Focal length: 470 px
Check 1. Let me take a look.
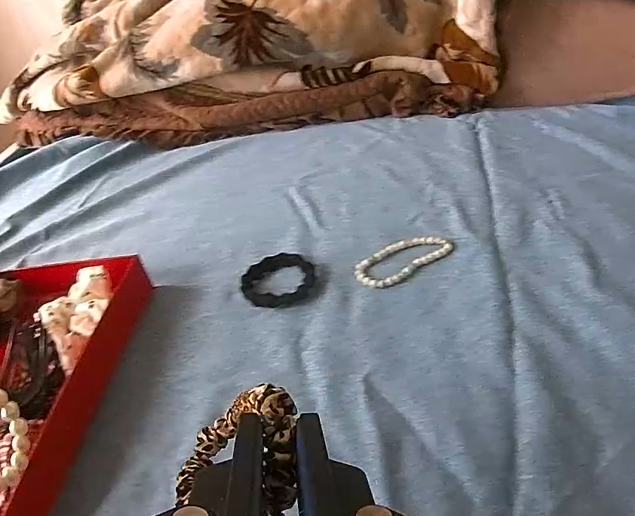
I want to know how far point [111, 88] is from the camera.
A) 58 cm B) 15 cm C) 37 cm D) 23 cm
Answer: A
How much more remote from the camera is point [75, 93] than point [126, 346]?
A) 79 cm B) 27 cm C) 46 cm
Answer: B
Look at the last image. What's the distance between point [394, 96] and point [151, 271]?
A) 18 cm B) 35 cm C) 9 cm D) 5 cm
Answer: B
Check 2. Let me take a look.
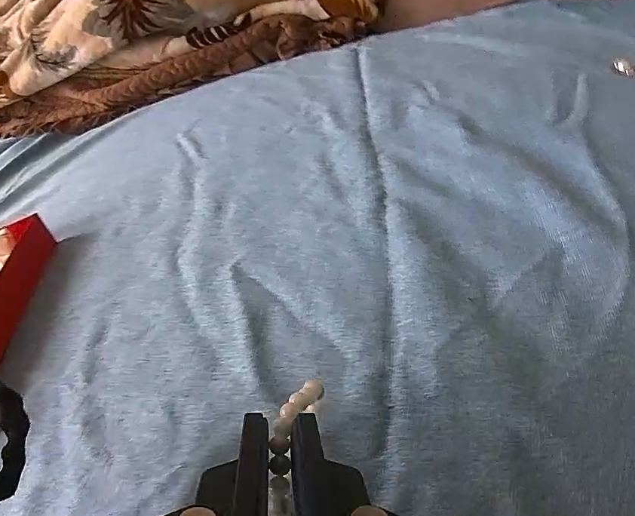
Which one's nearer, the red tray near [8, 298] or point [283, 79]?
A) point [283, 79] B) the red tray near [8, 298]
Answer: B
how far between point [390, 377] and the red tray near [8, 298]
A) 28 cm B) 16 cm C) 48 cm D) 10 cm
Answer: A
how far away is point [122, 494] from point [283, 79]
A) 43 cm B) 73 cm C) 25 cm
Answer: A
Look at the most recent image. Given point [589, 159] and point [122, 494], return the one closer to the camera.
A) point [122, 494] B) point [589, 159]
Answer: A
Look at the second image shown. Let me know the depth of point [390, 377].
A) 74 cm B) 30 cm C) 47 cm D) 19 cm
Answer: D
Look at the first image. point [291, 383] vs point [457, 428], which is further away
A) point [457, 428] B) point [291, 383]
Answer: B
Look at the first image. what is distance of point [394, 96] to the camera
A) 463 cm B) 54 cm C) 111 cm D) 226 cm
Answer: B
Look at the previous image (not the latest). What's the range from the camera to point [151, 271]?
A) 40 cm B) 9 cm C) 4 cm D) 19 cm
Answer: A
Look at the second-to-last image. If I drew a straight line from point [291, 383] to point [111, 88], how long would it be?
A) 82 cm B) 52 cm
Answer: B
